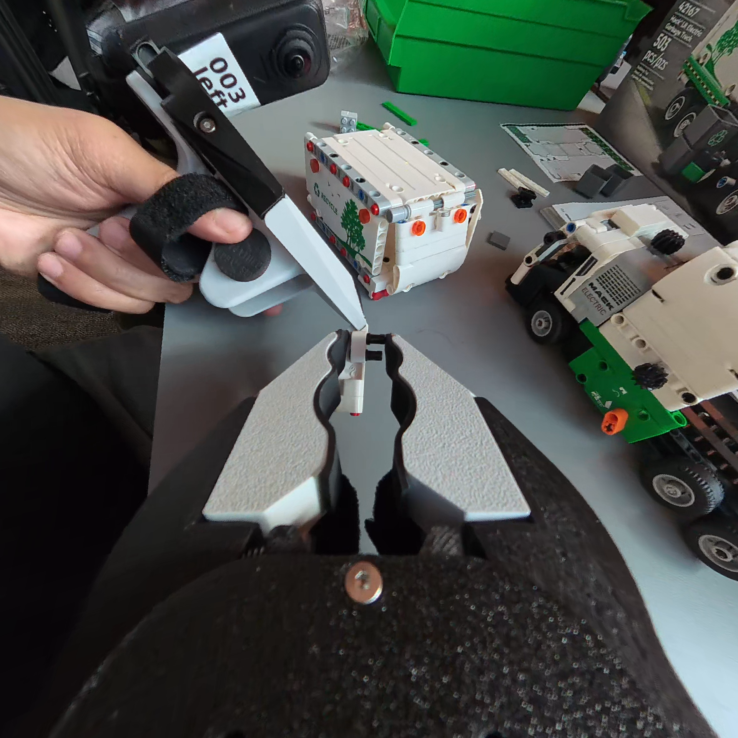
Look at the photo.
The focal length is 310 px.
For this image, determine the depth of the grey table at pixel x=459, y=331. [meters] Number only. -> 0.218
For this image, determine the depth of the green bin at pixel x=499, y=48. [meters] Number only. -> 0.353
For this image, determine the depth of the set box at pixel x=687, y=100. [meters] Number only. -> 0.330
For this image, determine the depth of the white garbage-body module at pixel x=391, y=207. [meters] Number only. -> 0.170
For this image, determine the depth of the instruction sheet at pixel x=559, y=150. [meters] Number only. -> 0.375
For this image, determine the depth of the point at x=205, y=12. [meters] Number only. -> 0.149
